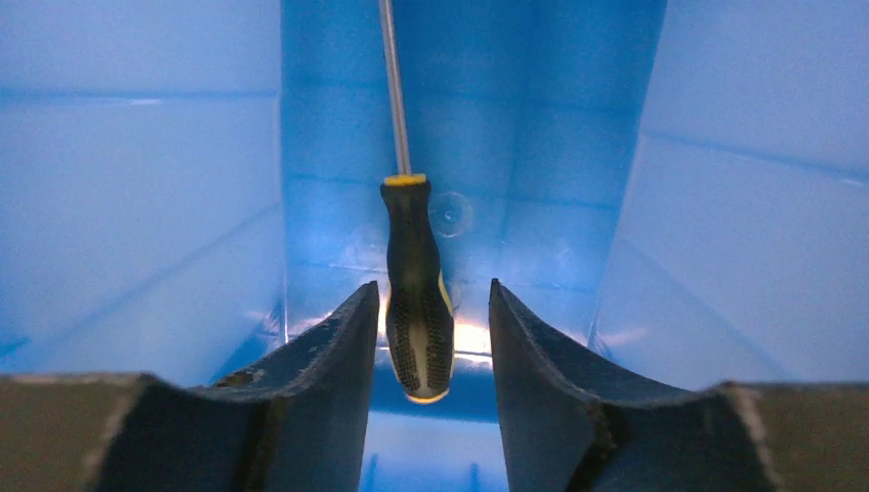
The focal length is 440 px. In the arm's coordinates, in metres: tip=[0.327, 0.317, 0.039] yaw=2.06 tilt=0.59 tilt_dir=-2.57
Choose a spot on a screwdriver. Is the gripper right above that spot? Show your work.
Screwdriver: pixel (417, 301)
Spot straight below the gripper: (434, 290)
Gap right in the image ~ -0.005 m
Gap up in the image ~ -0.004 m
Image right, in the arm's axes = (cos(yaw), sin(yaw)) = (cos(2.06), sin(2.06)) = (-0.470, 0.883)
Image up, in the arm's axes = (-sin(yaw), cos(yaw)) = (-0.883, -0.470)
Move = gap right * image right + gap up * image up = -0.005 * (-0.470, 0.883) + (-0.004) * (-0.883, -0.470) = (0.006, -0.003) m
Target = tip + move = (0.327, 0.317) + (0.006, -0.003) = (0.333, 0.314) m
Distance to move = sqrt(0.006**2 + (-0.003)**2) = 0.007 m
Lined up (within 0.02 m)? 0.007 < 0.02, so yes
